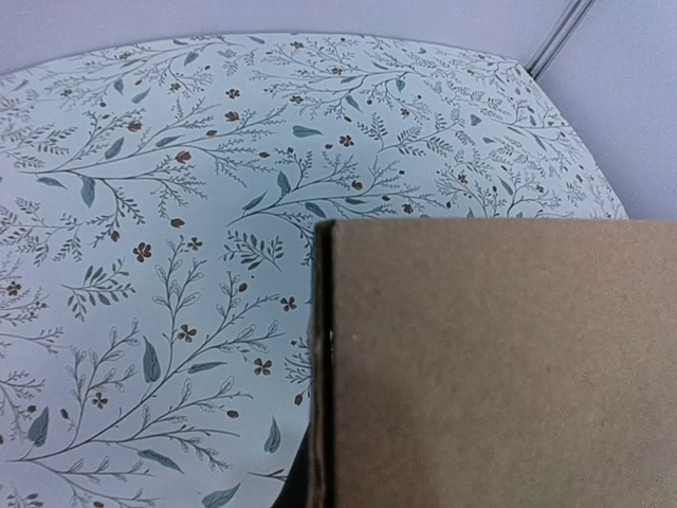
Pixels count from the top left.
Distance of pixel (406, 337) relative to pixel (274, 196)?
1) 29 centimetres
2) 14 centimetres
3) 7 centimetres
1
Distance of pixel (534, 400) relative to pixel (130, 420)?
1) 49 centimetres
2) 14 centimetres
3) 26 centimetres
3
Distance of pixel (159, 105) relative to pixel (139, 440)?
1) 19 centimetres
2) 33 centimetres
2
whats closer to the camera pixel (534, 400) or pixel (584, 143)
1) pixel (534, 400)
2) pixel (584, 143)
1
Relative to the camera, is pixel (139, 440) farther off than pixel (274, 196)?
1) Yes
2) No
2
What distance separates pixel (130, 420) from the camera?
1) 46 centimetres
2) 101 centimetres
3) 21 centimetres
3
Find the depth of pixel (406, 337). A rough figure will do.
5 centimetres.
